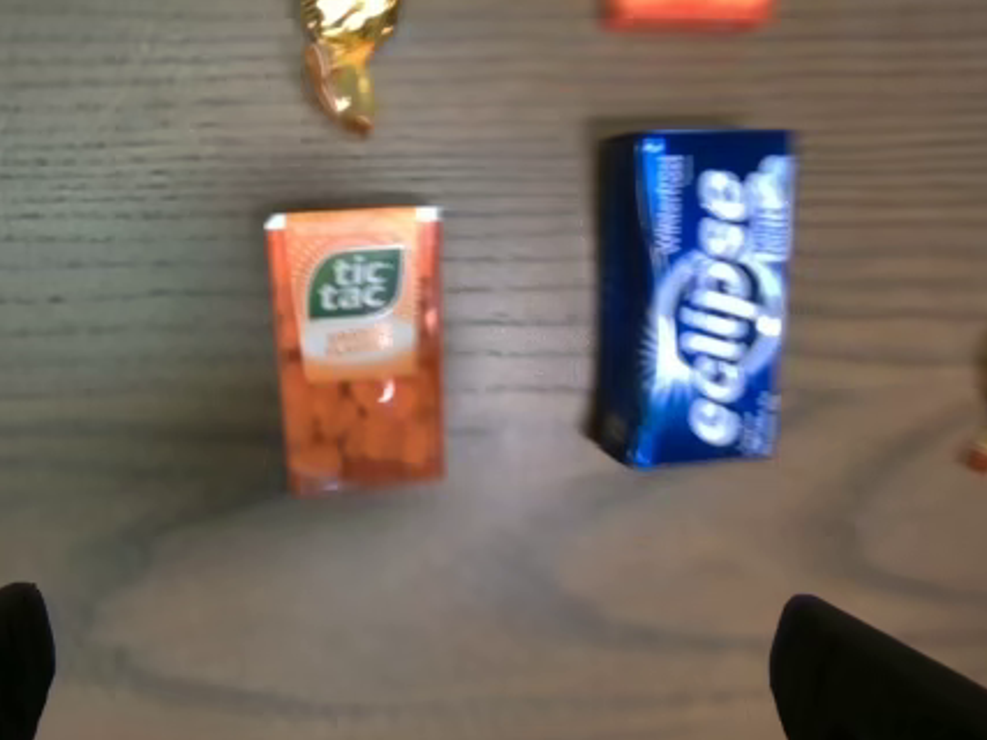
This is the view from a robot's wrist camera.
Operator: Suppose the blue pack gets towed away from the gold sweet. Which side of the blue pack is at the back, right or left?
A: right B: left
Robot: B
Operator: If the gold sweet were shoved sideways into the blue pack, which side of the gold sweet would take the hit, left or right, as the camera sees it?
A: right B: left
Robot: A
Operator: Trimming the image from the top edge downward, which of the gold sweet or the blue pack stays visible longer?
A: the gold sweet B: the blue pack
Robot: B
